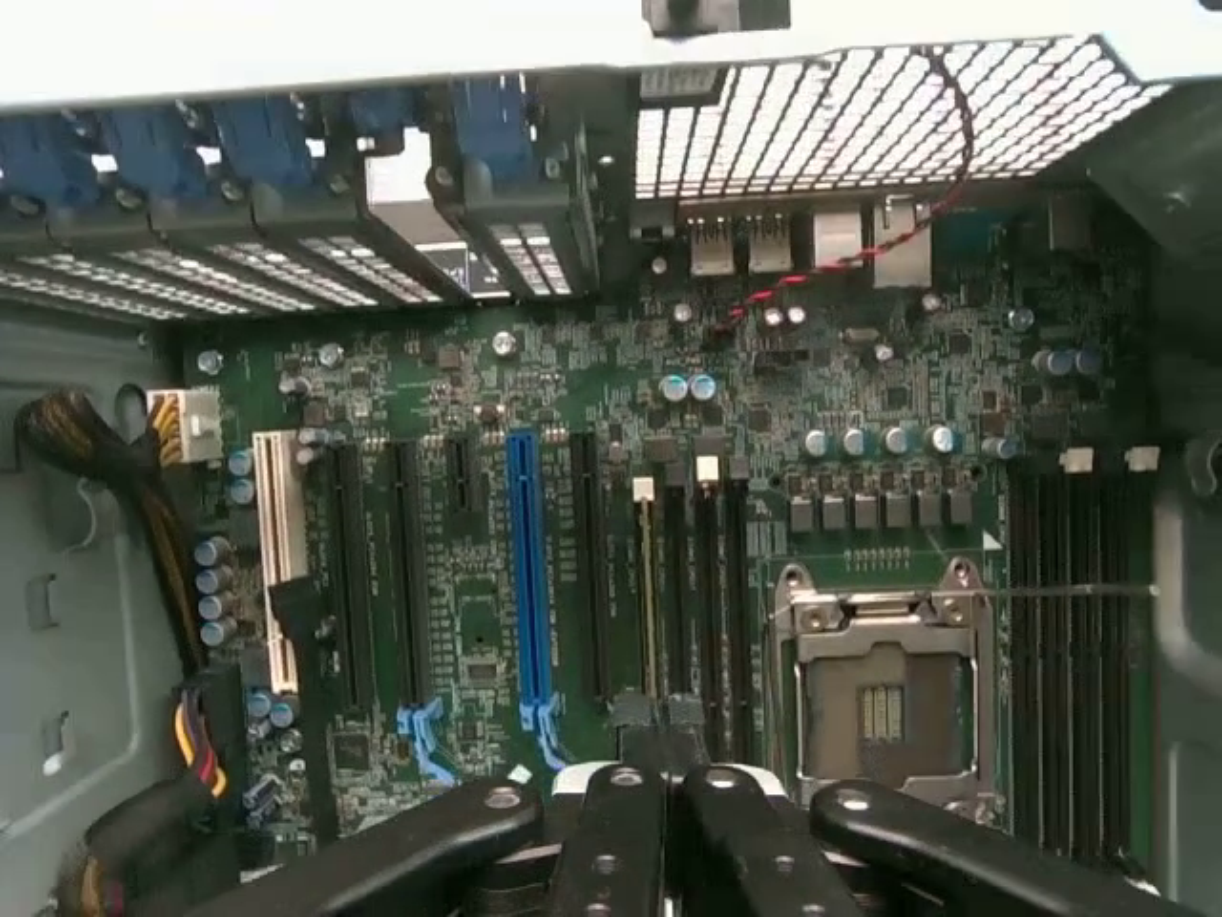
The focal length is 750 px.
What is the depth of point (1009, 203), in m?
0.228
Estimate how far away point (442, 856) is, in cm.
8.3
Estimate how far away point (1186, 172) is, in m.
0.172
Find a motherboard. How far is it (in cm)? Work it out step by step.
Pixel: (558, 514)
Endpoints: (196, 552), (1099, 514)
Size in pixels = sqrt((1099 - 196)^2 + (552 - 514)^2) = 904 px
Real size ≈ 30.2 cm
Distance = focal length * real size / size in pixels = 750 * 30.2 / 904 = 25.1 cm
